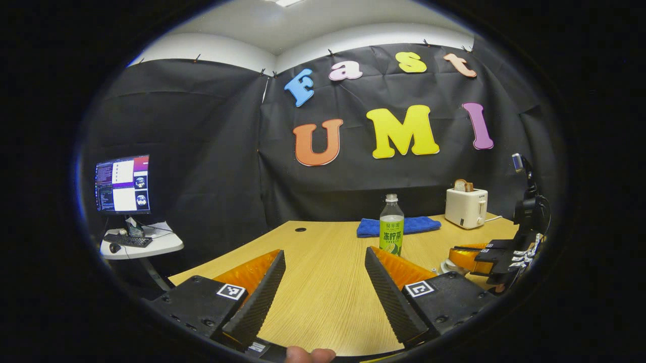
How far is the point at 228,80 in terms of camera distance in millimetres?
734

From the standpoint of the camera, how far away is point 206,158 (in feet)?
2.25

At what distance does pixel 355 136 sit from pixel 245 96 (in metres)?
0.81

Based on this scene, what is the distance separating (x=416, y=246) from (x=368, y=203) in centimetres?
38.6

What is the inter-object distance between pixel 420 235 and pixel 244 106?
1.24 m

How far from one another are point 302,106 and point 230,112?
46.6cm

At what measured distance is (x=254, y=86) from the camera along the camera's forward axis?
0.91m

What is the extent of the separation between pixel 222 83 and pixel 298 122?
64.3cm

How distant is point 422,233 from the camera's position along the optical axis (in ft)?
1.61

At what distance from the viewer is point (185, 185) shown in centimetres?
59.0

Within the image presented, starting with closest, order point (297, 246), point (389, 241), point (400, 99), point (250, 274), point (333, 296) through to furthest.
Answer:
point (250, 274)
point (333, 296)
point (389, 241)
point (297, 246)
point (400, 99)

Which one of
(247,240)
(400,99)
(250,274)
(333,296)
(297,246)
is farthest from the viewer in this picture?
(247,240)

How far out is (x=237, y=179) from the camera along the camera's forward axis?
0.83 m

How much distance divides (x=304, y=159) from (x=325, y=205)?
315 mm

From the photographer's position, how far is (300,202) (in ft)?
2.98

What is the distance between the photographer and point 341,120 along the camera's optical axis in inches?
32.74

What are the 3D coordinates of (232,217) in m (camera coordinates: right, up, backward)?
(-0.508, -0.207, -0.787)

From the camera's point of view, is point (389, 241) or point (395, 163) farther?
point (395, 163)

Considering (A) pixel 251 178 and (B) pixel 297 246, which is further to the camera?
(A) pixel 251 178

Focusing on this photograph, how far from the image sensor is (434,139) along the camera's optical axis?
0.64 meters

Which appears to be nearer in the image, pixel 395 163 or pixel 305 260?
pixel 305 260

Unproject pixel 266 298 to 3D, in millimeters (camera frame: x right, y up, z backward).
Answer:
(-37, -85, -76)

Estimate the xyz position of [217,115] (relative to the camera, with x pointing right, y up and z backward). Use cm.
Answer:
(-62.7, 47.1, -72.1)
